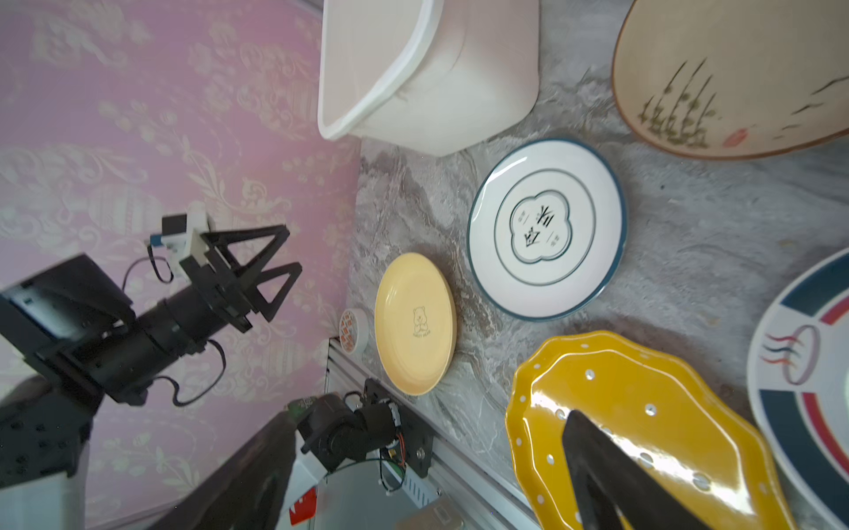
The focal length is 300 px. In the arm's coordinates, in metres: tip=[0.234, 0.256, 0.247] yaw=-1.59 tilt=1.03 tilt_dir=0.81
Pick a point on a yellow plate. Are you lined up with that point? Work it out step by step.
Yellow plate: at (414, 306)
Where the gripper would land if it went straight down: (647, 360)
Error right in the image ≈ -0.323 m
Error up in the image ≈ 0.041 m
Image right, in the arm's axes = (cos(yaw), sin(yaw)) = (cos(-1.59), sin(-1.59)) = (-0.019, -1.000)
Image up, in the arm's axes = (-sin(yaw), cos(yaw)) = (1.000, -0.019)
Move = error right × image right + error up × image up = -0.323 × (-0.019, -1.000) + 0.041 × (1.000, -0.019) = (0.047, 0.322) m
New position = tip + move = (0.234, 0.256) + (0.047, 0.322) = (0.281, 0.578) m
Length of the move = √(0.047² + 0.322²) = 0.325 m
Lined up (within 0.02 m)? 0.325 ≥ 0.02, so no
